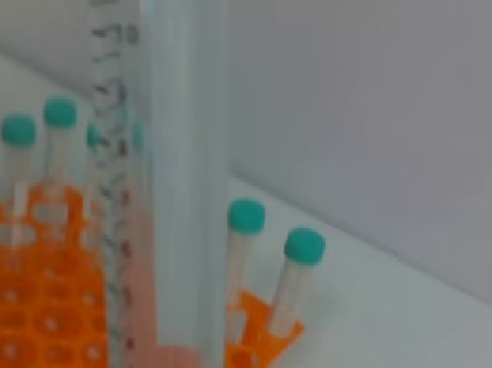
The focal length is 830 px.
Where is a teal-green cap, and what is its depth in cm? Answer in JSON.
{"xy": [306, 246], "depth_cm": 43.3}
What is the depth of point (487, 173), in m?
0.57
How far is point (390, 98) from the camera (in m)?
0.59
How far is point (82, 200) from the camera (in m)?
0.53
